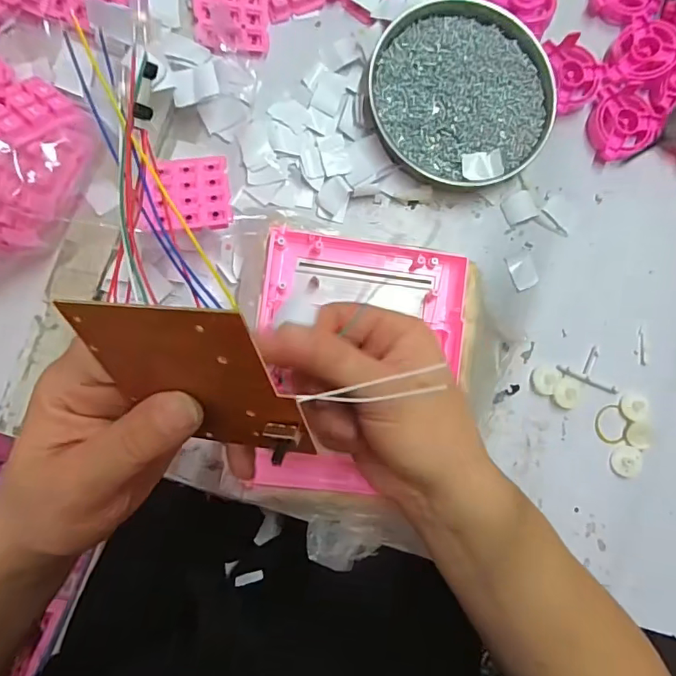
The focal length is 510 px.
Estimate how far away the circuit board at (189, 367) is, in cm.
17.6
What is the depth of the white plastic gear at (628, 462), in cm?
38.9
